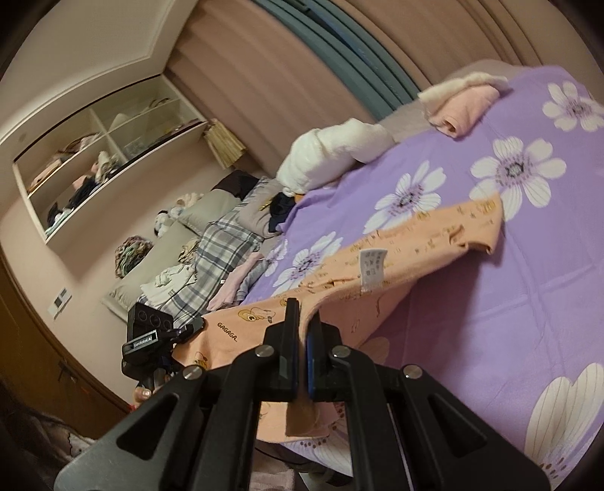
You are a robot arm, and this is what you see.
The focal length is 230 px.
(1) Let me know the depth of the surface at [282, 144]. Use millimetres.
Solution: 1738 mm from the camera.
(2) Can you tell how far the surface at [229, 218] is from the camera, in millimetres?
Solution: Close to 1424 mm.
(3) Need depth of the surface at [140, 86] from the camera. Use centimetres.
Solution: It's 142.2 cm away.
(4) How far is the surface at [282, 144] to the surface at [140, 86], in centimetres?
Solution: Best guess: 163.3 cm.
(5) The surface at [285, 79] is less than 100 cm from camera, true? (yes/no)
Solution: no
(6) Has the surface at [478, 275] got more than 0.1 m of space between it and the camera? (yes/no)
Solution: yes
